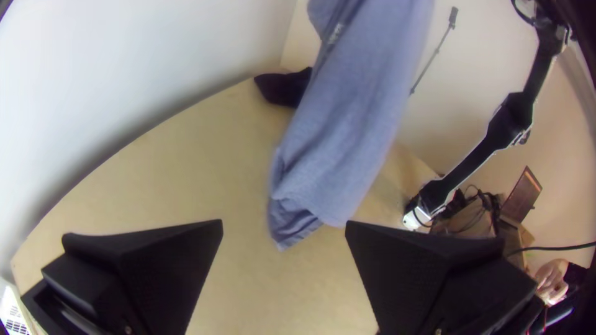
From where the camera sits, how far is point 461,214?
2.153 feet

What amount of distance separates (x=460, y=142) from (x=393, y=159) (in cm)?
93.7

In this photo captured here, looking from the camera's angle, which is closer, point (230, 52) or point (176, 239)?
point (176, 239)

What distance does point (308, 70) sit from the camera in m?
0.70

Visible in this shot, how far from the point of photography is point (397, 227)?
47.7cm

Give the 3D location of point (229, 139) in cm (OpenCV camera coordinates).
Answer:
(-13.4, -7.9, 52.0)

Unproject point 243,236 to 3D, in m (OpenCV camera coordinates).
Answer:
(-0.076, 0.123, 0.392)

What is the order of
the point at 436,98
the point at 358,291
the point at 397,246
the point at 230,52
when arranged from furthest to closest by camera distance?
the point at 436,98
the point at 230,52
the point at 358,291
the point at 397,246

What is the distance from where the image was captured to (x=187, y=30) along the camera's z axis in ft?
1.73

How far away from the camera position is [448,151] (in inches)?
44.90

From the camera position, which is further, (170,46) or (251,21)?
(251,21)

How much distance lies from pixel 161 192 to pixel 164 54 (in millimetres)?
445

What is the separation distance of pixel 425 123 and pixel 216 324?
1410mm

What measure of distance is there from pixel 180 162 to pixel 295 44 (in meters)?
0.95

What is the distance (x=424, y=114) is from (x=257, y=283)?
1284mm

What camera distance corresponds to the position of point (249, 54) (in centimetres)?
87.3

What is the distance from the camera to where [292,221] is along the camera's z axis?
42.6cm

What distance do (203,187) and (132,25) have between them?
49.2 cm

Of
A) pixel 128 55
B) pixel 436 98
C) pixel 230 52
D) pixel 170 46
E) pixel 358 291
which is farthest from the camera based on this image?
pixel 436 98

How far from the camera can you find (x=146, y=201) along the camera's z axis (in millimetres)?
378

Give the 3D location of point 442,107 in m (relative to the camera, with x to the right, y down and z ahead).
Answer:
(0.947, -0.384, 0.972)

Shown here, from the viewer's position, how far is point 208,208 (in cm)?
40.7

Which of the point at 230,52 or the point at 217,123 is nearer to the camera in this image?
the point at 217,123
